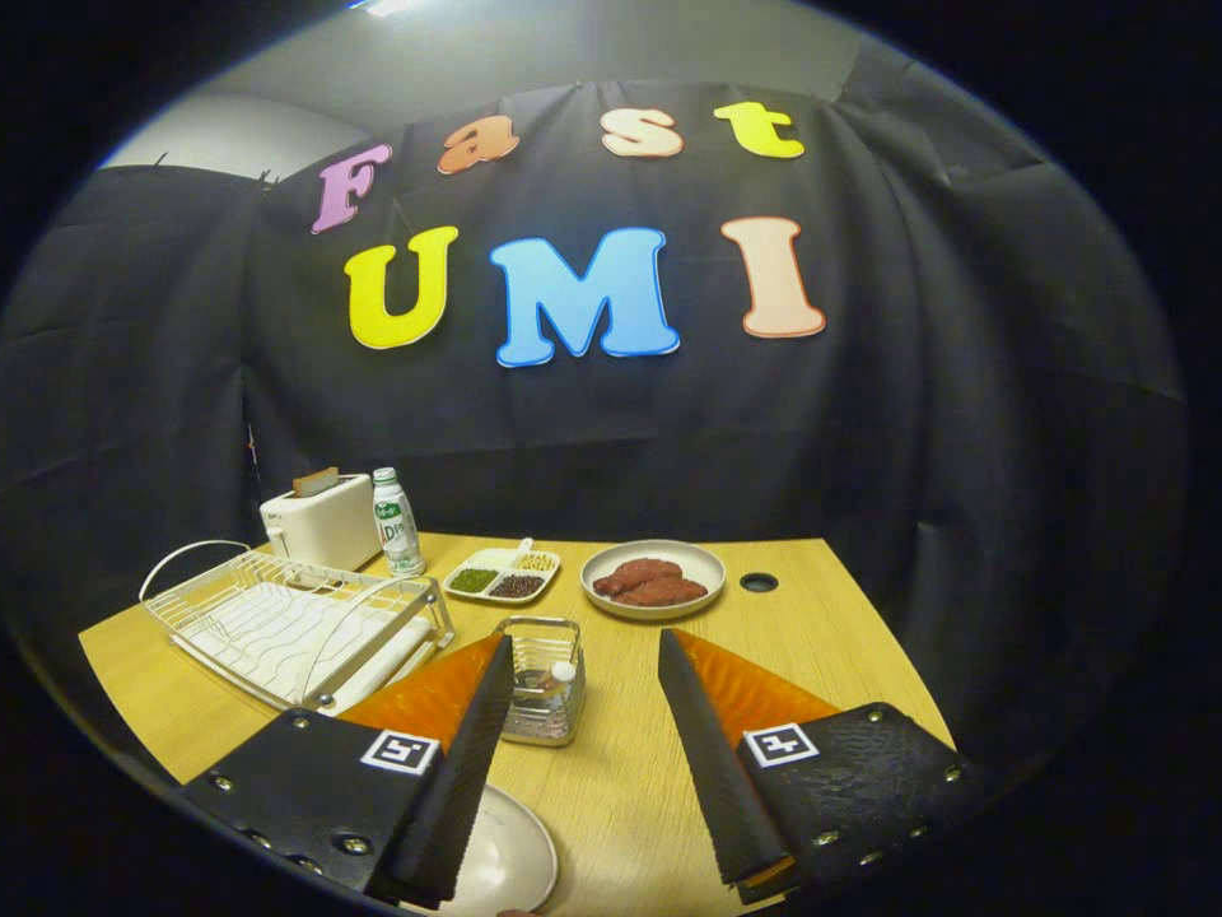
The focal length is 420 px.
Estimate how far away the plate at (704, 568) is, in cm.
58.2
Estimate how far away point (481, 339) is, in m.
0.735
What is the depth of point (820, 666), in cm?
33.3
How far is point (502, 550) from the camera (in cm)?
66.7
